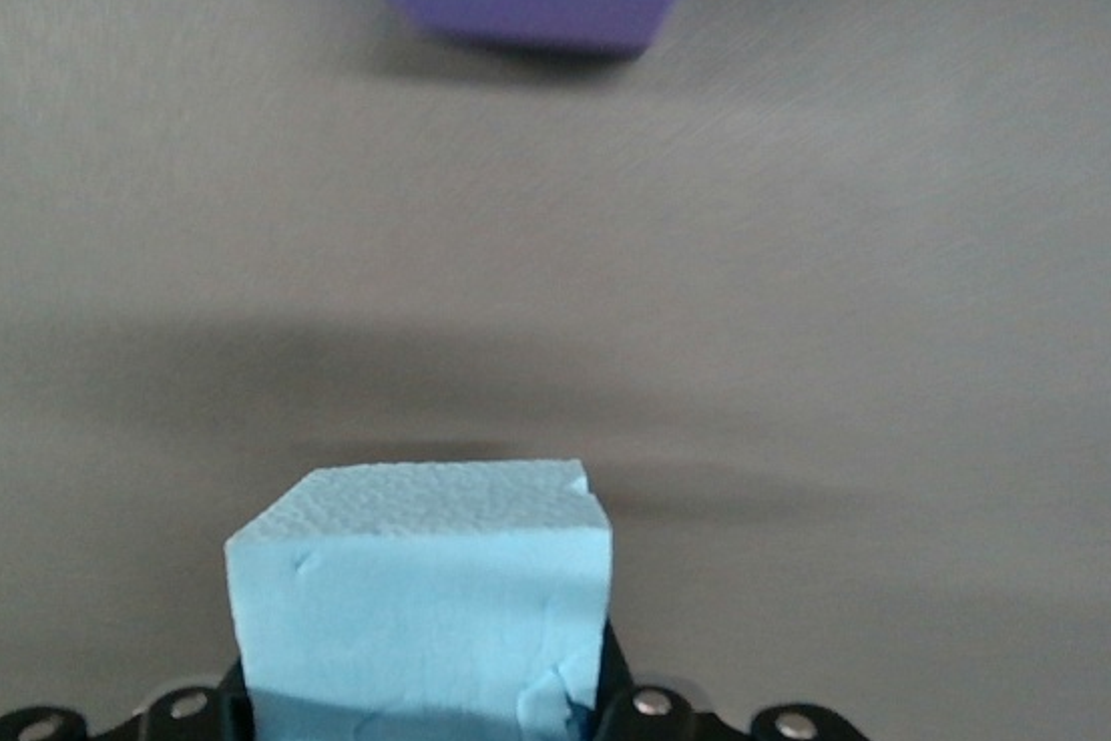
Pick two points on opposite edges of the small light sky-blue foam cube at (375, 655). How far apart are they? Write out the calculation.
Physical size ≈ 5.5 cm
Endpoints: (242, 655), (599, 655)
Size in pixels = 599 - 242 = 357 px
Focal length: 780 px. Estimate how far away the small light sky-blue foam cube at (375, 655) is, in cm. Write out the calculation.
Depth = focal length · physical size / size in pixels = 780 · 5.5 / 357 = 12.0 cm
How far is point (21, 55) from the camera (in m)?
0.217
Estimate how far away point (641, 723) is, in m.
0.110
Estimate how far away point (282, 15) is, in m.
0.208
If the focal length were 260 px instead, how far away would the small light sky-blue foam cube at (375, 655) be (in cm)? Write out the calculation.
Depth = focal length · physical size / size in pixels = 260 · 5.5 / 357 = 4.0 cm
